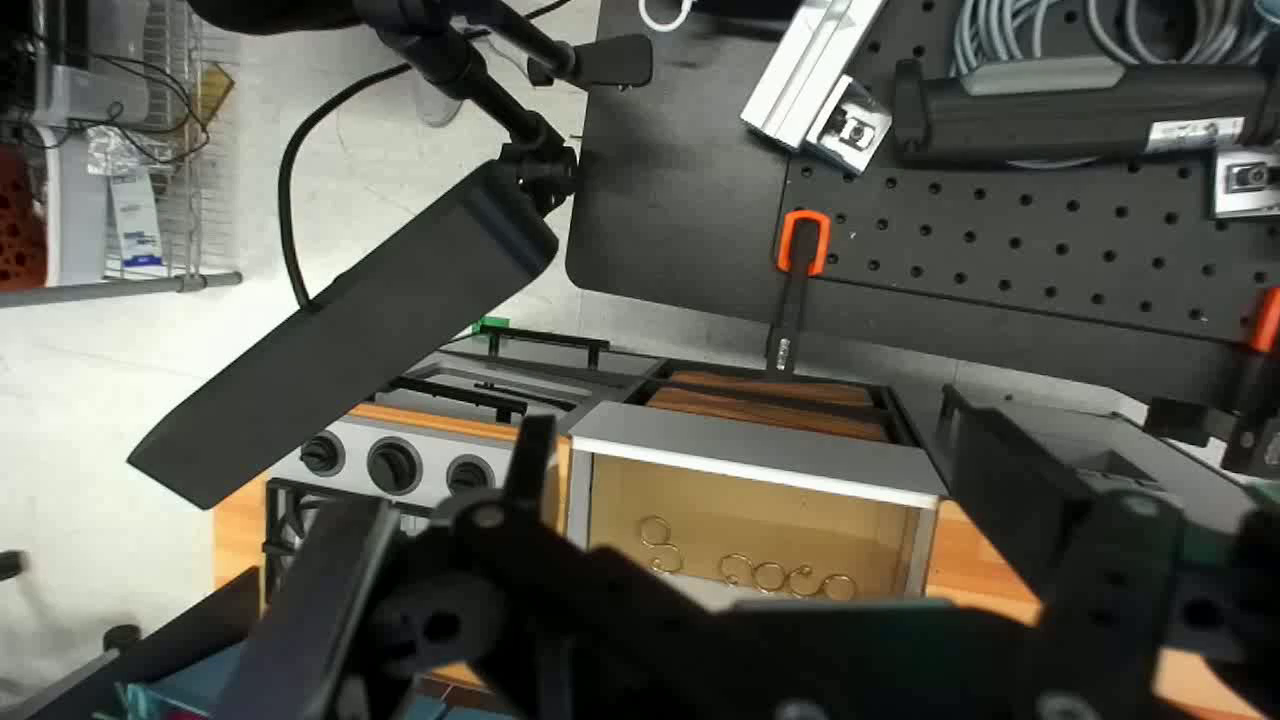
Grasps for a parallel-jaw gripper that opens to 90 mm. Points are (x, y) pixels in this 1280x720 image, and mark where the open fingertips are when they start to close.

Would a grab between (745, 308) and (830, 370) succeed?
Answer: Yes

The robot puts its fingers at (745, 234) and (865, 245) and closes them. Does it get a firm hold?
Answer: Yes

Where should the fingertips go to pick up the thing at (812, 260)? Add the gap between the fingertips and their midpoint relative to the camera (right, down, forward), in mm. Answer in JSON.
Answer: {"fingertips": [[767, 291], [821, 297]], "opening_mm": 36, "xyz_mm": [101, -45, 486]}

